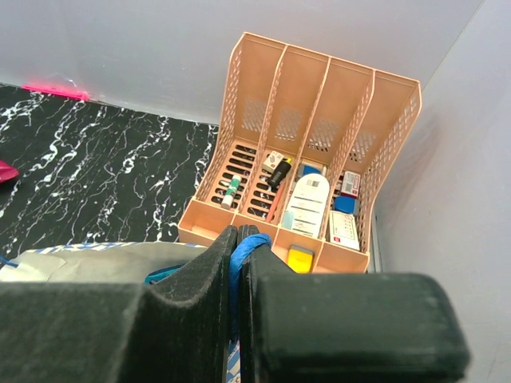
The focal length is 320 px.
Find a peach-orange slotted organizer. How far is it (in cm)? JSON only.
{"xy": [302, 103], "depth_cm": 63.6}
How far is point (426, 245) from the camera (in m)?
0.517
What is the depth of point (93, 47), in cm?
70.5
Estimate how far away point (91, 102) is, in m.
0.790
